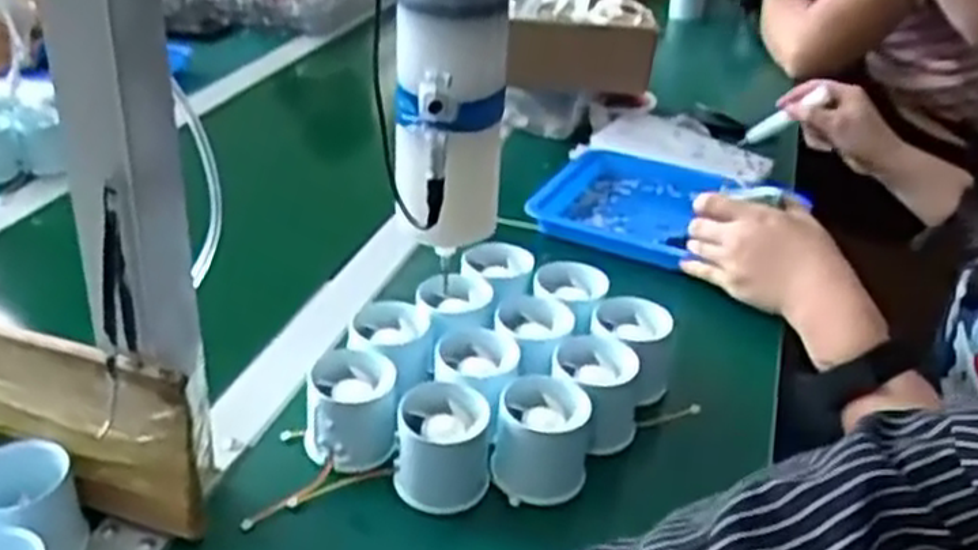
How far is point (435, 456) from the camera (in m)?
0.508
